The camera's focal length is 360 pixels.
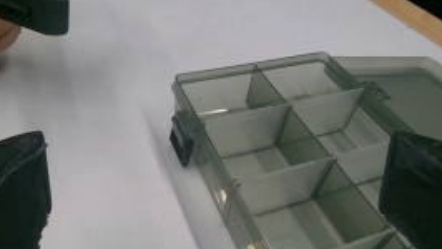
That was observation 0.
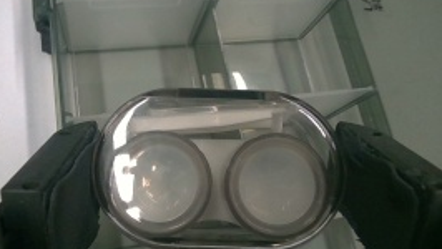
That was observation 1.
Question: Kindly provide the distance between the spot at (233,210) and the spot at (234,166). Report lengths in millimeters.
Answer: 10 mm

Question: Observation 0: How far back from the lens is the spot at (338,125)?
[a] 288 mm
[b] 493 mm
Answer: [a]

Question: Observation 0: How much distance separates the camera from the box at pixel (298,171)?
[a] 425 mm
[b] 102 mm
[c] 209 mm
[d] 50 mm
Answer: [c]

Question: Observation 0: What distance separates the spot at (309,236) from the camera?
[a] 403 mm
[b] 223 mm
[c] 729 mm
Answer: [b]

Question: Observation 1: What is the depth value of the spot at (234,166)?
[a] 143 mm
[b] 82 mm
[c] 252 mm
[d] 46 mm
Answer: [b]

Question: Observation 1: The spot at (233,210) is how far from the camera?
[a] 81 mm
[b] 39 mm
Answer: [a]

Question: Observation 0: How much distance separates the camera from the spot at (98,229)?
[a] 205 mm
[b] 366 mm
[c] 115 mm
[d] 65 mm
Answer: [a]

